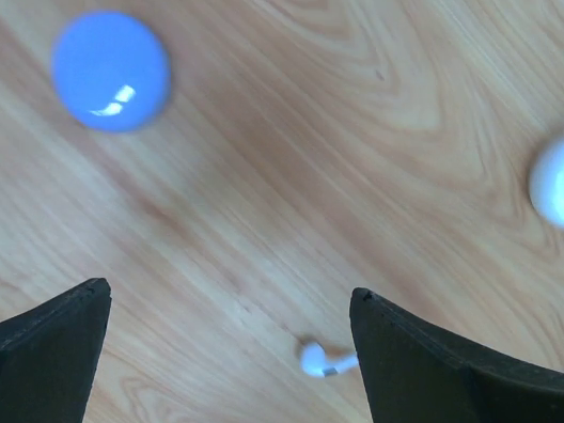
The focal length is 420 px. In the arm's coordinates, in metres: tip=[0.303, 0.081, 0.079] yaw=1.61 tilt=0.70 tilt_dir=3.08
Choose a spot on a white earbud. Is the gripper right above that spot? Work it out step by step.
White earbud: pixel (315, 364)
Where the gripper would land: (218, 255)
Gap right in the image ≈ 0.053 m
Gap up in the image ≈ -0.058 m
Image right, in the arm's axes = (cos(yaw), sin(yaw)) = (cos(1.61), sin(1.61)) = (-0.039, 0.999)
Image up, in the arm's axes = (-sin(yaw), cos(yaw)) = (-0.999, -0.039)
Move = gap right × image right + gap up × image up = 0.053 × (-0.039, 0.999) + (-0.058) × (-0.999, -0.039) = (0.056, 0.055) m
Goal = tip + move = (0.303, 0.081) + (0.056, 0.055) = (0.359, 0.136) m
Distance to move = √(0.056² + 0.055²) = 0.078 m
Lined up (within 0.02 m)? 0.078 ≥ 0.02, so no
